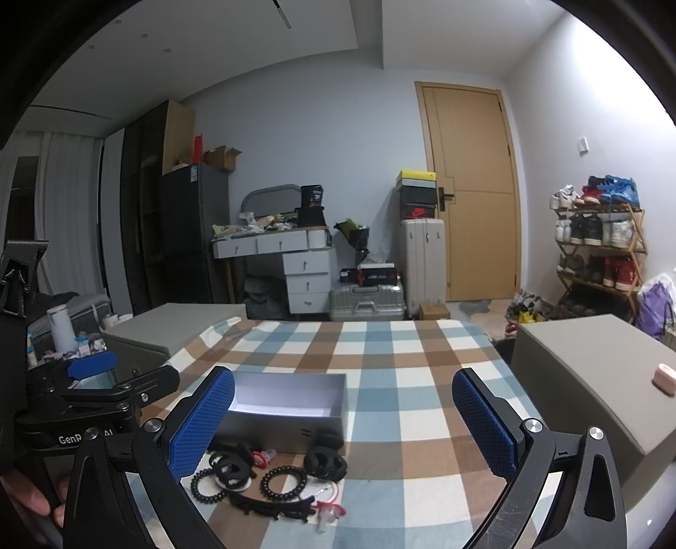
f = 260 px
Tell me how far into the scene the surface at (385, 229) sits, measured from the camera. 2.20 meters
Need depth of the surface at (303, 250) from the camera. 1.85 meters
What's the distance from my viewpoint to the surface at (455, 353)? 0.50 meters
